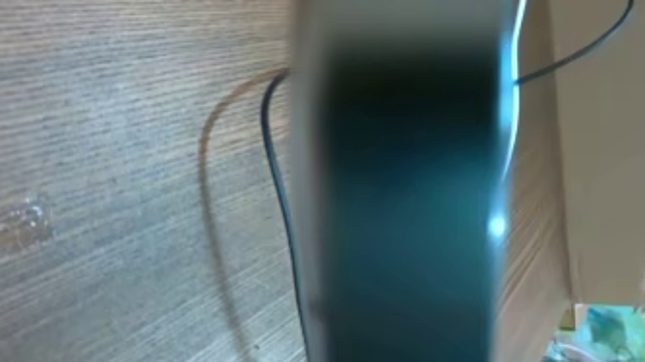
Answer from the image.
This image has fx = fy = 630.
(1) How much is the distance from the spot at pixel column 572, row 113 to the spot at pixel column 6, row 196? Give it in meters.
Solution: ~0.763 m
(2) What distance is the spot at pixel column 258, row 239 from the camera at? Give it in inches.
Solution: ~13.2 in
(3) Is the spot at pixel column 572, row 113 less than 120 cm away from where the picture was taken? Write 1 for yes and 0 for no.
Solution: 1
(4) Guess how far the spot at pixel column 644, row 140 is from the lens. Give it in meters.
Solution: ~0.793 m
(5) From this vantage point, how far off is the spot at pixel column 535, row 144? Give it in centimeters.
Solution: ~76.4 cm
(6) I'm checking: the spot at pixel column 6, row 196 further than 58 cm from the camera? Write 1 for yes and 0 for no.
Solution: 0
